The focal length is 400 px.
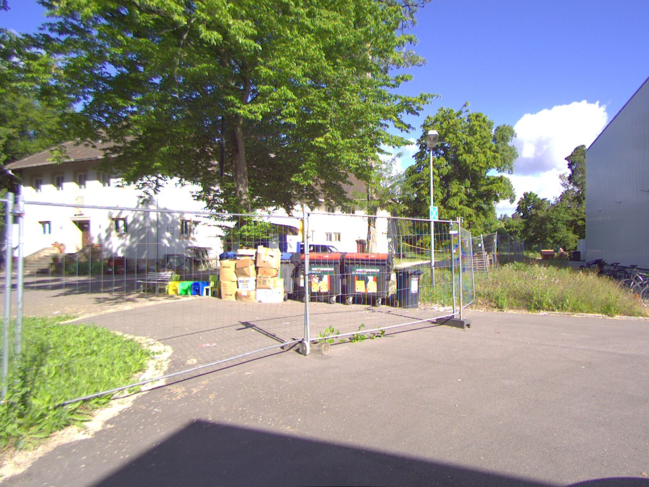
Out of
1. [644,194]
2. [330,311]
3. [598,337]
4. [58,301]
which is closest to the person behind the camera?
[598,337]

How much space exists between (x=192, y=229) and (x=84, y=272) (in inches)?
325

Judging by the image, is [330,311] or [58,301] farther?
[58,301]

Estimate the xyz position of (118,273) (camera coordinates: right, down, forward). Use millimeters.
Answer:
(-12148, 1728, 24297)

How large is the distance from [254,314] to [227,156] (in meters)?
6.62

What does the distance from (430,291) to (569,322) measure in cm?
401

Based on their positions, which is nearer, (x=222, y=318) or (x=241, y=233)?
(x=222, y=318)

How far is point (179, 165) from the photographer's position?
14.2 metres

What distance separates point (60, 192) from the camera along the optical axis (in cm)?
3066

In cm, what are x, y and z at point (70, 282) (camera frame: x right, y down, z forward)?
(-1186, 177, 1934)

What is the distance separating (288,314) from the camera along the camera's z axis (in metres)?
9.18

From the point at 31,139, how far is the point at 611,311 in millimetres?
43983

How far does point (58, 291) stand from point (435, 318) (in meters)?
15.0

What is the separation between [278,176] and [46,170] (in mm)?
23842

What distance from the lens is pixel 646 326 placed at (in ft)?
25.5

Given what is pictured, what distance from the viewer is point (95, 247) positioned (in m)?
28.6

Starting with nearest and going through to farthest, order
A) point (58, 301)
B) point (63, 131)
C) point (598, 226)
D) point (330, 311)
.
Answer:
point (330, 311)
point (63, 131)
point (58, 301)
point (598, 226)

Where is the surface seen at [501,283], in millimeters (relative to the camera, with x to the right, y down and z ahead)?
(5132, 1127, 11332)

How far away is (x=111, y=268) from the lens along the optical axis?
25.0 metres

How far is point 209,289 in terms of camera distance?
13487 millimetres

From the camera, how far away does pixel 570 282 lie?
10.8 metres

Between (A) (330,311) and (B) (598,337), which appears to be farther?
(A) (330,311)

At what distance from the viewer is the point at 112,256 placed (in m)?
25.0
